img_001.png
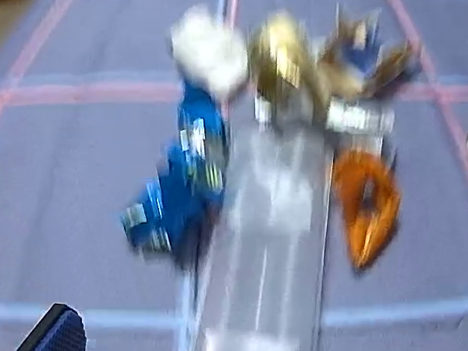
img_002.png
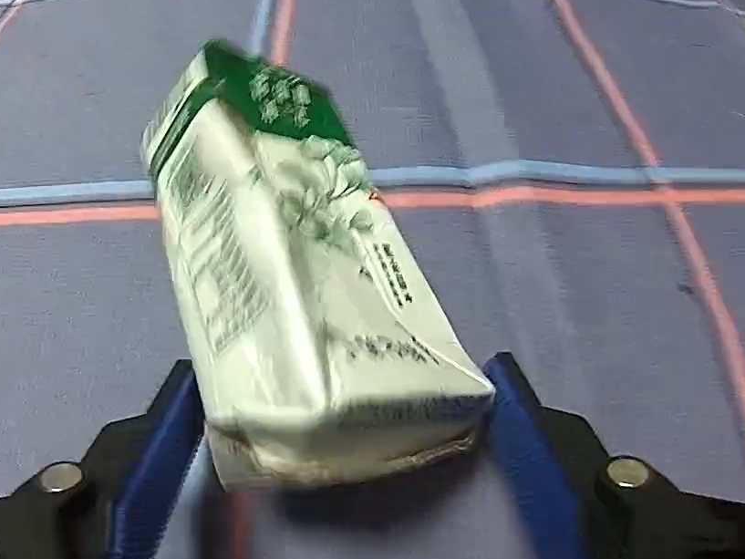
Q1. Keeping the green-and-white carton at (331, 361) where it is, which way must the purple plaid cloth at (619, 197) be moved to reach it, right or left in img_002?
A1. Left.

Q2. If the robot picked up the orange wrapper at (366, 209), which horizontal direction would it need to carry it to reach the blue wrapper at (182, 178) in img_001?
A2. Left.

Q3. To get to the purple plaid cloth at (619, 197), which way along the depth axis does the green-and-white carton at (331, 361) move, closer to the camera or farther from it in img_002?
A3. Farther.

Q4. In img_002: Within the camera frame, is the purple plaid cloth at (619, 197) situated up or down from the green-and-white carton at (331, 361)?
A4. Up.

